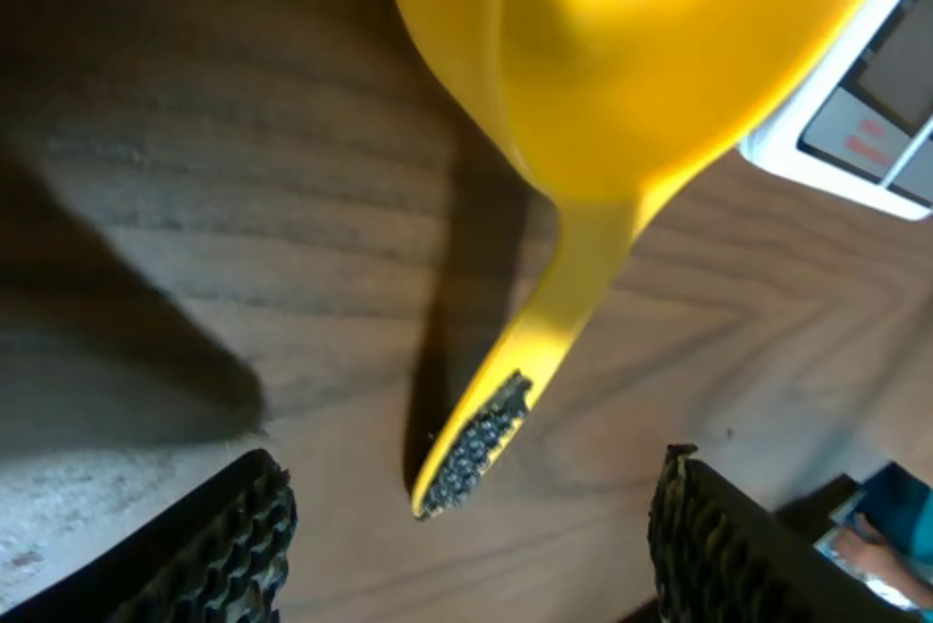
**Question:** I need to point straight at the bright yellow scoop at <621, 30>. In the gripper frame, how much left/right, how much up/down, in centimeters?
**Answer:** 2.0 centimeters right / 6.3 centimeters up

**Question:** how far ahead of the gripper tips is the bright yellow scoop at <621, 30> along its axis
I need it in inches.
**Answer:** 0.7 inches

